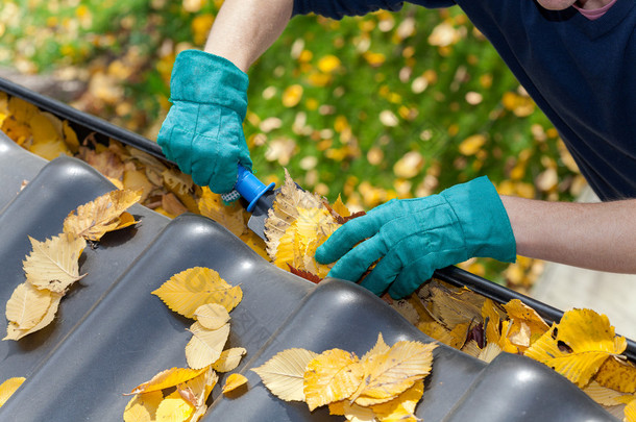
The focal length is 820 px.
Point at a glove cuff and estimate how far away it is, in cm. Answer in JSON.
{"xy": [483, 219], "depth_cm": 97.5}
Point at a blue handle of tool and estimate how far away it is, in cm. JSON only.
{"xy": [250, 187], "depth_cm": 102.9}
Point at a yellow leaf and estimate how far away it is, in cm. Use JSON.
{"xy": [578, 345], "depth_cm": 83.0}
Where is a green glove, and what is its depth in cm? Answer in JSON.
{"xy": [420, 238], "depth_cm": 95.9}
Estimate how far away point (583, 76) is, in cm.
107.6
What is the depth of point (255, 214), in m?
1.011
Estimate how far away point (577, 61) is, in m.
1.066
